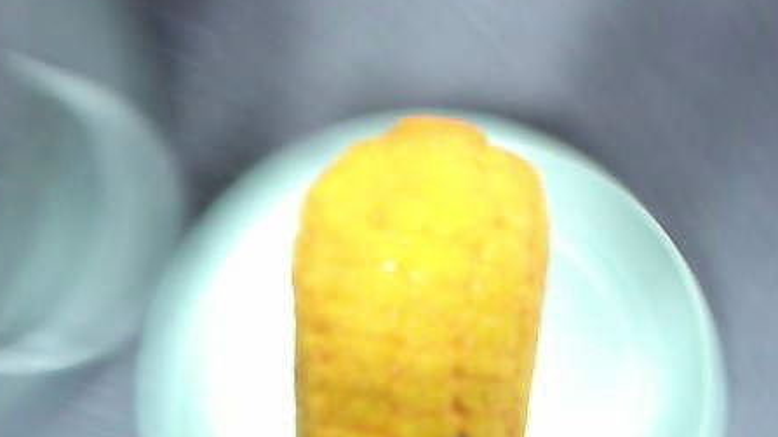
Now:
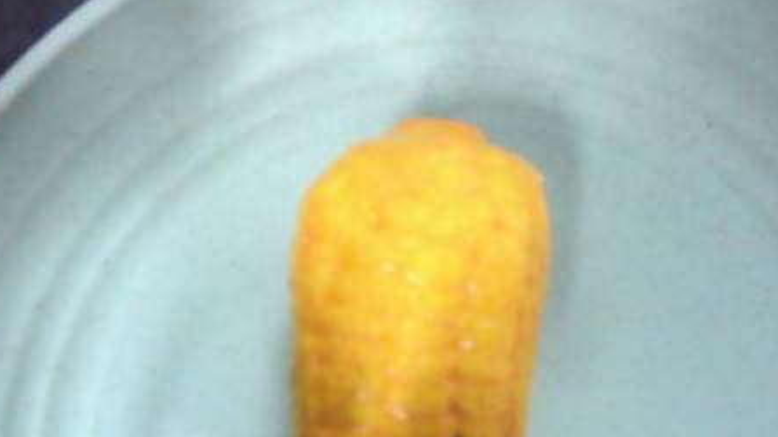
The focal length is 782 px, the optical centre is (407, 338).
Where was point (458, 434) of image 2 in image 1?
moved
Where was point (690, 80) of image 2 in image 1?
[557, 181]
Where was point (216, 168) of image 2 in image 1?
hidden
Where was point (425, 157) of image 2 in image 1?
moved
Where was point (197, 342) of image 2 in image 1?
hidden
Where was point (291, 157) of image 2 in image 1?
hidden
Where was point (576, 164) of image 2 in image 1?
hidden
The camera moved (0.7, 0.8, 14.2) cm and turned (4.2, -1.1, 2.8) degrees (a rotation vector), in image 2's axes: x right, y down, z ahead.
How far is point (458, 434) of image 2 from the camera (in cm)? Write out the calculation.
Match in image 1: it moved, so can't triangulate
Depth by eye ≈ 9.9 cm
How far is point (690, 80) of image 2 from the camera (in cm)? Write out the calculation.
Match in image 1: (557, 181)
Lens distortion: small
Without the rotation = (557, 181) rotated by (-4.2, 1.1, -2.8) degrees = (564, 232)
Parallax in y = 232 − 80 = 152 px
Pixels from centre = 232 − 338 = -106 px
Depth = (focal length × move down − pixels from centre × move ahead) ÷ parallax = (782 × 0.8 − (-106) × 14.2) ÷ 152 = (625.6 − (-1505.2)) ÷ 152 = 2130.8 ÷ 152 = 14.0 cm
